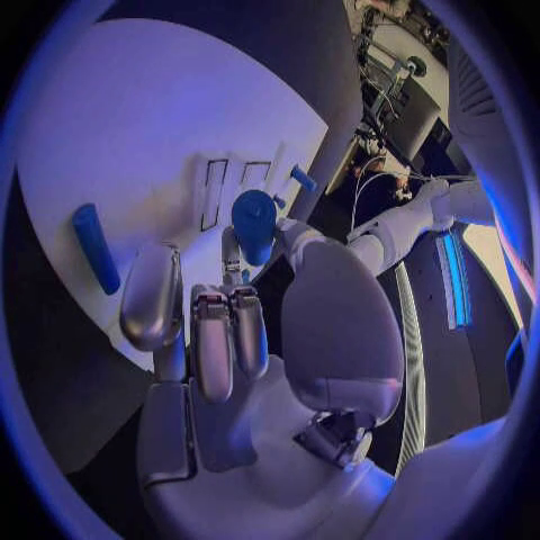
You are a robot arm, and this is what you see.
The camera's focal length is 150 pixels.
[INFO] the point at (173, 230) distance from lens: 0.113 metres
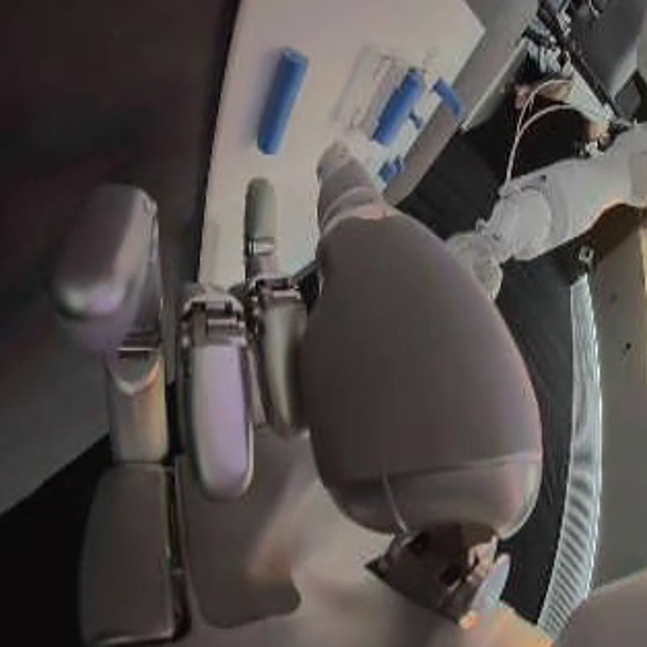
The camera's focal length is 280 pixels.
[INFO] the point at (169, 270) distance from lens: 0.184 metres
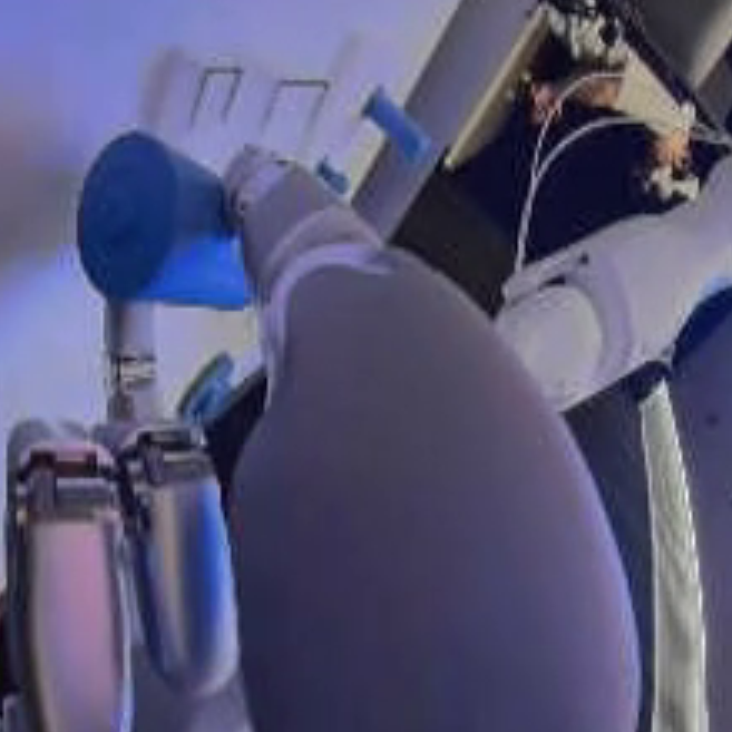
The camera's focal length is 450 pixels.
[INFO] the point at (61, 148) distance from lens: 0.100 metres
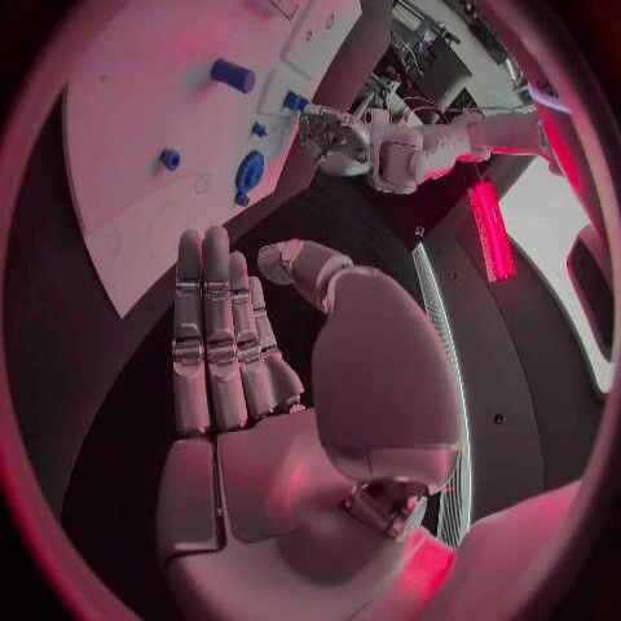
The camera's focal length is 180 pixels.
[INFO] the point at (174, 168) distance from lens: 0.101 metres
